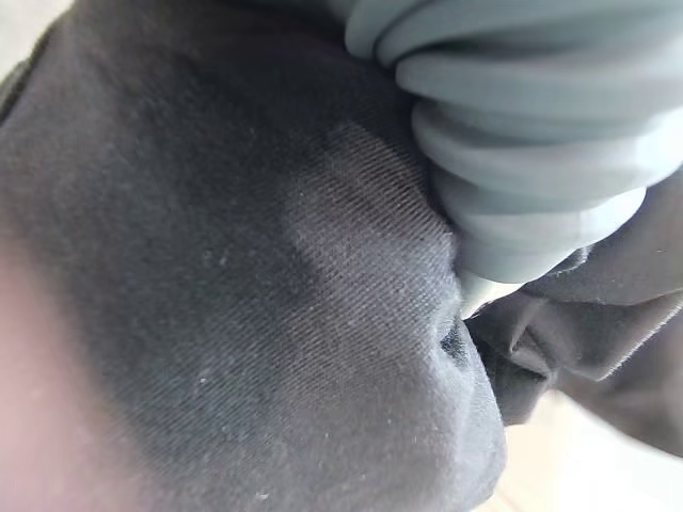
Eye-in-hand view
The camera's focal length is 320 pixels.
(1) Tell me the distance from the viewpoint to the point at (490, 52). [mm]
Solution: Depth: 48 mm.
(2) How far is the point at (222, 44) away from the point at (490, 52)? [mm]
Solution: Best guess: 44 mm.
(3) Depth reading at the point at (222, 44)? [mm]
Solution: About 55 mm from the camera.
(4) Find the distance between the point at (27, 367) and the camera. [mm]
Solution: That's 55 mm.
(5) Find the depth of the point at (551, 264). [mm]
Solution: It's 68 mm away.
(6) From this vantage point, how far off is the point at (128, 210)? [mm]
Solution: Looks like 56 mm.
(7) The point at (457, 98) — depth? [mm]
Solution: Depth: 53 mm.
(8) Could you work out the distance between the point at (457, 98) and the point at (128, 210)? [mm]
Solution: Estimated: 59 mm.
